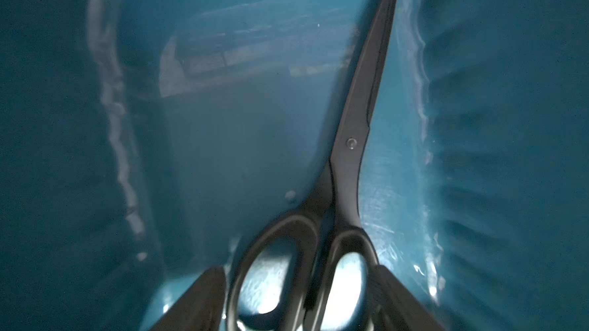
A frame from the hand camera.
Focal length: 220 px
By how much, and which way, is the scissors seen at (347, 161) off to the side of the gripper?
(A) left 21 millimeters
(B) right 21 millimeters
B
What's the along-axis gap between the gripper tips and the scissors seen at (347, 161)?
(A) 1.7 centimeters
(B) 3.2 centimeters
B
